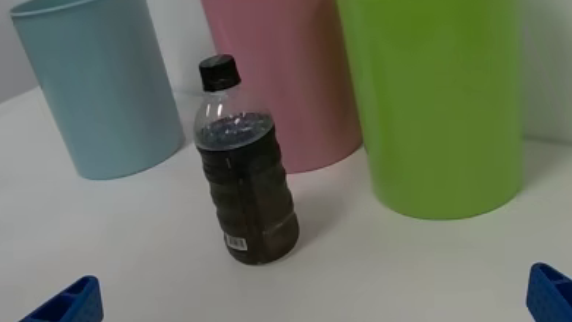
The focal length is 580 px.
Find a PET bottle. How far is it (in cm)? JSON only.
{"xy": [245, 169], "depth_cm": 46.7}
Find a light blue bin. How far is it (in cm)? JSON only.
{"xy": [100, 75], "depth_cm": 66.9}
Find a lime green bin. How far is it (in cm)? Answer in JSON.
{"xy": [441, 75], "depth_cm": 45.9}
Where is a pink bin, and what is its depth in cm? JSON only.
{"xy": [284, 56], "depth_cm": 59.0}
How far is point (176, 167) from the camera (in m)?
0.719
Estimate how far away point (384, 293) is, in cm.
45.0
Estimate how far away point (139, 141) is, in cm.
71.7
